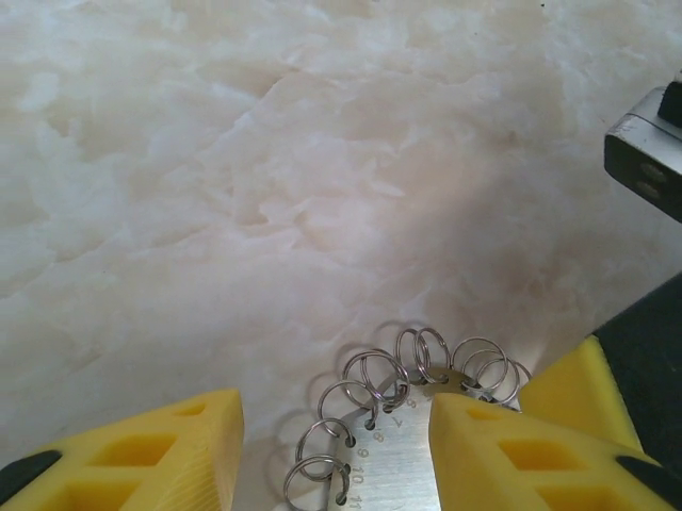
Is the gap between the camera and the point at column 589, row 392 smaller than 40 mm? (yes/no) No
Which sits in front relative to the camera, the point at column 643, row 364 or the point at column 418, row 492? the point at column 643, row 364
How far is the point at column 606, row 443 from me, looking through this camera? Give it in mm. 68 mm.
Distance of the point at column 382, row 254 from the lens? Give it in mm. 195 mm.
how far between the point at column 606, row 443 and the point at column 327, row 188
Give it in mm. I'd say 159 mm.
